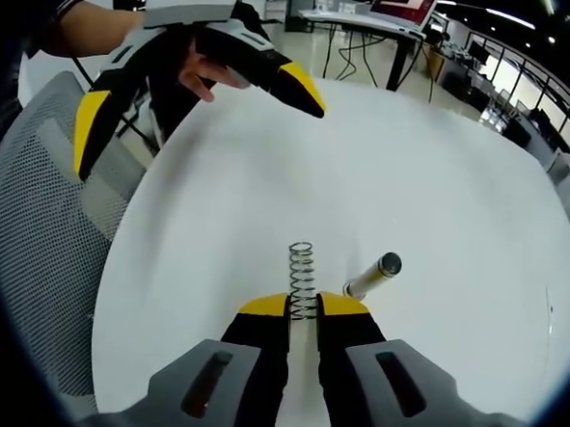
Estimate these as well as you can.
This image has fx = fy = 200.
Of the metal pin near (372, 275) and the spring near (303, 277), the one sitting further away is the spring.
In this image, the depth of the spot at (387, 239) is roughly 14.9cm.
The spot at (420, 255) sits 14.0cm from the camera.
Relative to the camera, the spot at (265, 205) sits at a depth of 16.7cm.
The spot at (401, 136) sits 23.4cm from the camera.
